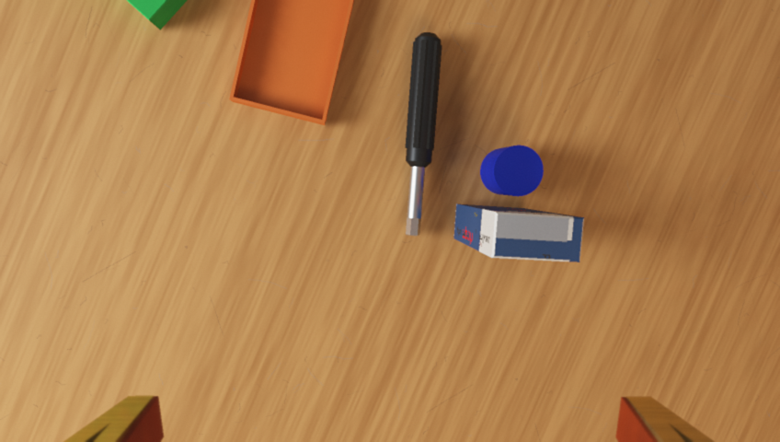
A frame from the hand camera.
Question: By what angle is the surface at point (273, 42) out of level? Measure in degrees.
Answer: roughly 0 deg

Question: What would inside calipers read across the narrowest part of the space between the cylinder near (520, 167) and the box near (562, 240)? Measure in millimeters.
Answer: roughly 7 millimeters

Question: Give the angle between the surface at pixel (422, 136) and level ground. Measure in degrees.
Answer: roughly 8 deg

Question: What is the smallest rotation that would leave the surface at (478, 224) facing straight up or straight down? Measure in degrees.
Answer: roughly 90 deg

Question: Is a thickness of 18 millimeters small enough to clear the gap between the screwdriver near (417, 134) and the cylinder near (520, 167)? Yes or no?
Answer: yes

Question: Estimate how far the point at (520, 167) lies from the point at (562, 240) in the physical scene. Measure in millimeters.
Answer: roughly 60 millimeters

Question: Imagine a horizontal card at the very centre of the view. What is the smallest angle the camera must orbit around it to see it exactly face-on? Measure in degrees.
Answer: roughly 7 deg

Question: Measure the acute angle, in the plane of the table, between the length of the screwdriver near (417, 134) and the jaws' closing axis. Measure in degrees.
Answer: roughly 86 deg

